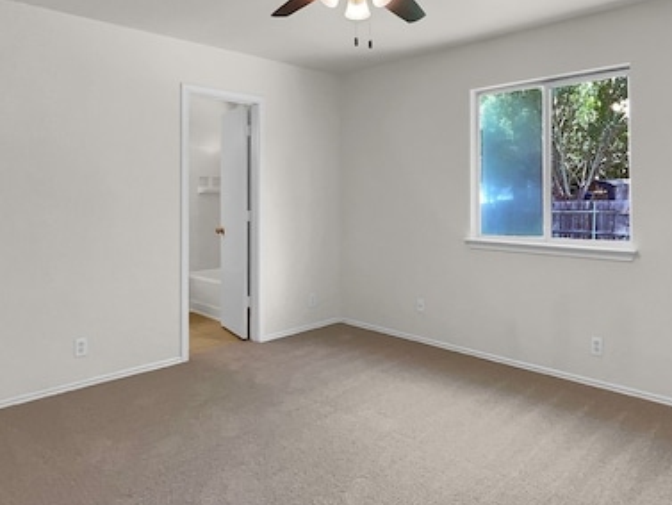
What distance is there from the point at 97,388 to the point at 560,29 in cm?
414

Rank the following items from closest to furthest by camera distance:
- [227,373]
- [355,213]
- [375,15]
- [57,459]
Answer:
[57,459] < [375,15] < [227,373] < [355,213]

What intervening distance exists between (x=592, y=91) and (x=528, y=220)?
1069 millimetres

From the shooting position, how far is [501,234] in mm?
4139

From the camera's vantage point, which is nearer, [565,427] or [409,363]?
[565,427]

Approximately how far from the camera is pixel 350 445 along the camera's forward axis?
288cm

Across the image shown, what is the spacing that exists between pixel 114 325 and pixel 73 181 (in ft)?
3.53

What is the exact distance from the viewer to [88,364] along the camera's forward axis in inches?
154

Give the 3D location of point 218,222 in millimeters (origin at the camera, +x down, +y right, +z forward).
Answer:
(-465, -1616, 7448)

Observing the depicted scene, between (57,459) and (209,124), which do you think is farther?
(209,124)

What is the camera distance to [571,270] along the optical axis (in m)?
3.57

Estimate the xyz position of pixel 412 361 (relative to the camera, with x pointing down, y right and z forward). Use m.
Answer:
(0.85, 0.63, 4.20)

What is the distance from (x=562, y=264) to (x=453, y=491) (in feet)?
6.27

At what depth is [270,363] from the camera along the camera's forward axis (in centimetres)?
427

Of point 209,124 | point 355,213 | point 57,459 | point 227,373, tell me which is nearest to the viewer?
point 57,459

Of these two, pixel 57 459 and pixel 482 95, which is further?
pixel 482 95

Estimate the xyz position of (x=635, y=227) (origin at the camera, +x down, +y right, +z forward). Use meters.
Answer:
(-0.17, 1.99, 3.24)

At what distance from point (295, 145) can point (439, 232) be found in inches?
64.6

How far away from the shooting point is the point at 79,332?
3.84 metres

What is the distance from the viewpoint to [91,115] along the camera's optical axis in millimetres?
3730

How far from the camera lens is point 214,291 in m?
6.05

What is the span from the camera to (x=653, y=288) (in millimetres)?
3160

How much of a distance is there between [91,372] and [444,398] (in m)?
2.47
